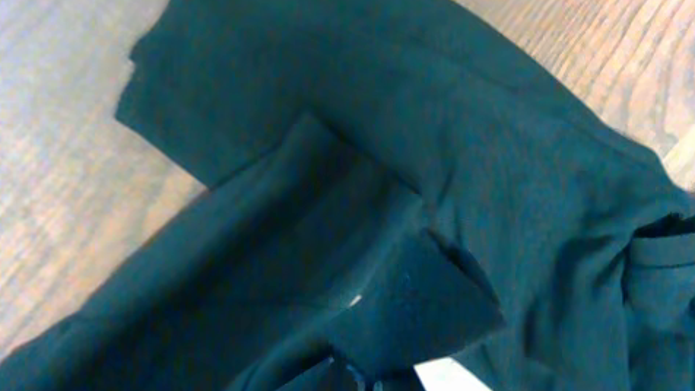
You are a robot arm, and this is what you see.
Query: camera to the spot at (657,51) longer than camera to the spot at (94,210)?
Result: no
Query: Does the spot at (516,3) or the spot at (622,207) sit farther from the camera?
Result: spot at (516,3)
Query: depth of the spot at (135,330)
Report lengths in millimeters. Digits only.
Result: 293
